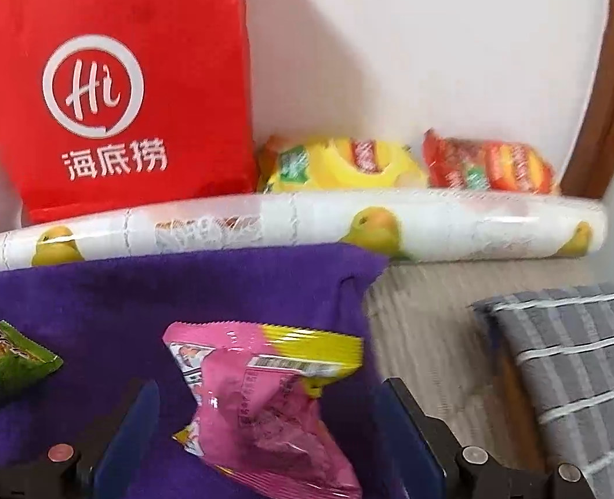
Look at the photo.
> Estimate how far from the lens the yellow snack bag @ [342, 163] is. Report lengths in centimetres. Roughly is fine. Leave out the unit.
32
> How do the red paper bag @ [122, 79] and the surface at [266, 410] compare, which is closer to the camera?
surface at [266, 410]
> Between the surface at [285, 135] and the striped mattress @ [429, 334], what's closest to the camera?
striped mattress @ [429, 334]
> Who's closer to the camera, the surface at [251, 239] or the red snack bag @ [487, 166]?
surface at [251, 239]
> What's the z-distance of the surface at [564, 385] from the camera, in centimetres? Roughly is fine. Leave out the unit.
17
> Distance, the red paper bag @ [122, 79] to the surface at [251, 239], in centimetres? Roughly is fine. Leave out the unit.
15
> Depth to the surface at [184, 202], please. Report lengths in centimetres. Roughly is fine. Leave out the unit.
25
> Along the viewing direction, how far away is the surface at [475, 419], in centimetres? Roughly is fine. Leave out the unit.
20
